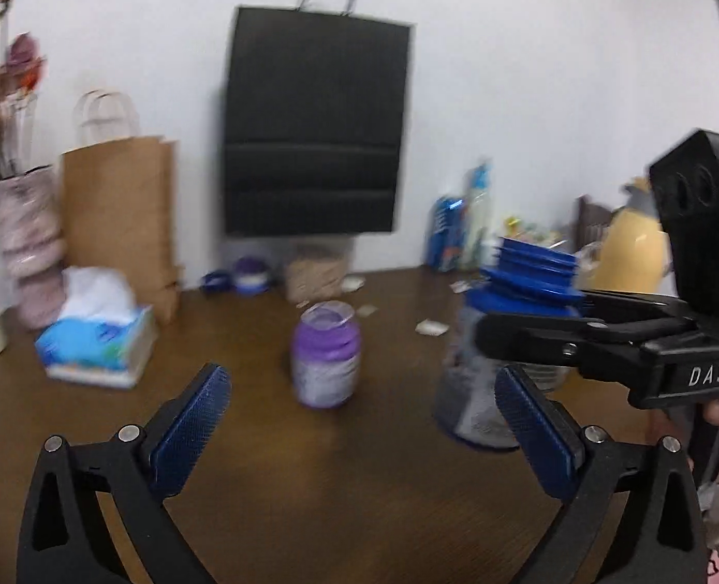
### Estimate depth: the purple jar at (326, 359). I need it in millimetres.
286 mm

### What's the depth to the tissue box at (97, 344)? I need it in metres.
0.253 m

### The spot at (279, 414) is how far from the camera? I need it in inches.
11.8 in

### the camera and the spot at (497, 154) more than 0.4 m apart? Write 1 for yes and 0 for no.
1

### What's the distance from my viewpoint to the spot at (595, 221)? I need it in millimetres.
836 mm

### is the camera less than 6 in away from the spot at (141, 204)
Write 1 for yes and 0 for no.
0

